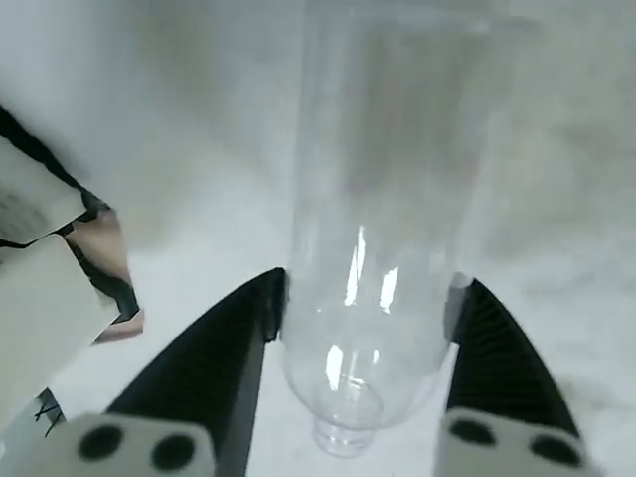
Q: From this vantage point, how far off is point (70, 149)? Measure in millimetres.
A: About 176 mm.
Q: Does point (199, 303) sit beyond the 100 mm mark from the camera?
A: Yes.
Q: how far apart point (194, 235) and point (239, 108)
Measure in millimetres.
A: About 59 mm.
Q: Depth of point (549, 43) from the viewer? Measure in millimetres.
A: About 104 mm.
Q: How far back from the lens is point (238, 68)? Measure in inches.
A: About 5.3 in.
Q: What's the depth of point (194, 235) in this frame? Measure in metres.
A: About 0.177 m.
